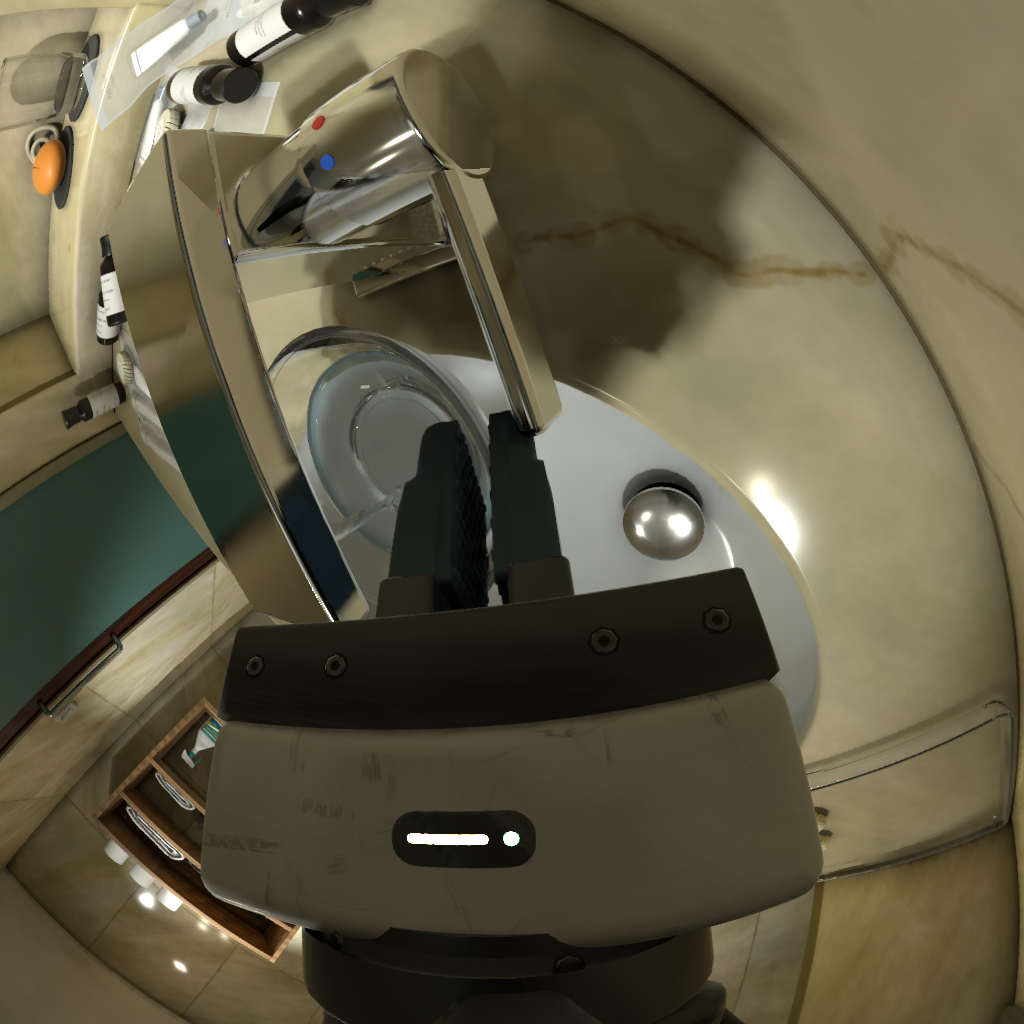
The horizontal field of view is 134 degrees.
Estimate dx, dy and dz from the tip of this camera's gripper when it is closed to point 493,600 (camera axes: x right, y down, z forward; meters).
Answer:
(-0.011, 0.102, 0.298)

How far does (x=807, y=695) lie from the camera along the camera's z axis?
0.24 m

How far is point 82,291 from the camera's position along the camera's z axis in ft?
0.81

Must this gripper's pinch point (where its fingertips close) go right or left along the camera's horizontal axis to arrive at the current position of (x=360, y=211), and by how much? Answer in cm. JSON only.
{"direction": "left", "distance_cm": 3.0}

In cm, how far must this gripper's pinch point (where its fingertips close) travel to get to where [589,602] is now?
7.3

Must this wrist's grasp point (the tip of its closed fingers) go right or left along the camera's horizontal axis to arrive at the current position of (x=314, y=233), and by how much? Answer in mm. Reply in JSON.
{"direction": "left", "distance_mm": 46}

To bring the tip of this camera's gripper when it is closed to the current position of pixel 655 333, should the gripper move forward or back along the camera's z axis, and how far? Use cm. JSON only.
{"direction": "forward", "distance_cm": 1.9}

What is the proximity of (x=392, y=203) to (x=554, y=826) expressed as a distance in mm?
127

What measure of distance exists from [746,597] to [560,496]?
302mm

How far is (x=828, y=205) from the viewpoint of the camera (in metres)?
0.10

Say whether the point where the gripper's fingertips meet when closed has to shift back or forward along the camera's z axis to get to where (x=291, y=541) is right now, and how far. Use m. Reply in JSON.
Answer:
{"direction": "back", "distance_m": 0.032}

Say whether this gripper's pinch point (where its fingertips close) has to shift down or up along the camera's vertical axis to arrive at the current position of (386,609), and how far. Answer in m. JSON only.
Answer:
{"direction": "down", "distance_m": 0.032}

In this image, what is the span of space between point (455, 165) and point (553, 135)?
85 mm

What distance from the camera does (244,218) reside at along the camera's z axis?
7.7 centimetres

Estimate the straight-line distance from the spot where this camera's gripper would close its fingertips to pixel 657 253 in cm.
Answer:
10.0

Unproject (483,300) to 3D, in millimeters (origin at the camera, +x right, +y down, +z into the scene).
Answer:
(-6, -47, 89)

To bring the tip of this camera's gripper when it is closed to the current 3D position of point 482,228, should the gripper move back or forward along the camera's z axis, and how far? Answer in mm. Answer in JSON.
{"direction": "back", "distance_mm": 47}

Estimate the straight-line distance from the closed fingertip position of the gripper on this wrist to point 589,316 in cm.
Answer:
7.7

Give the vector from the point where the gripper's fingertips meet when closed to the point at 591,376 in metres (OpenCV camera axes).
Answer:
(0.040, -0.041, 0.038)

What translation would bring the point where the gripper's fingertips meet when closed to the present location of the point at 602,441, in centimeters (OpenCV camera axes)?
(7.5, -3.9, 19.0)
